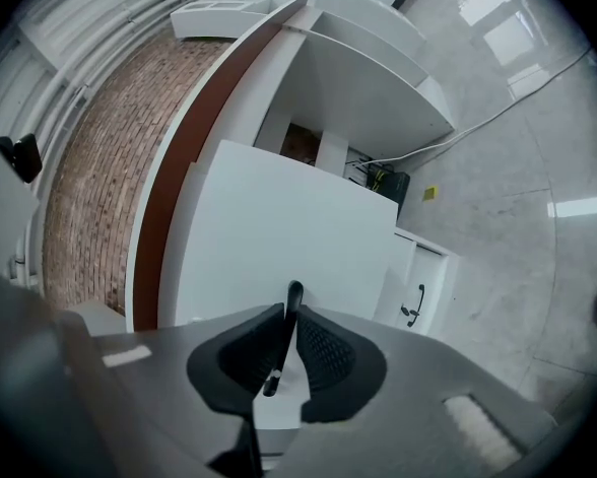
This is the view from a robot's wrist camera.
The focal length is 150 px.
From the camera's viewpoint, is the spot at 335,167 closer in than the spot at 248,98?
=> nope
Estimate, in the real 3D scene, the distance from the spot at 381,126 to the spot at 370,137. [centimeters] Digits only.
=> 8.8
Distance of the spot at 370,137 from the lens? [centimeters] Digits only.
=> 60.7
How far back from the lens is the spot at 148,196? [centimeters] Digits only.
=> 12.3
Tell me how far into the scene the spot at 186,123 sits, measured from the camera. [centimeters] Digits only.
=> 13.6
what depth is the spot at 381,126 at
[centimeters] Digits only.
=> 52.0
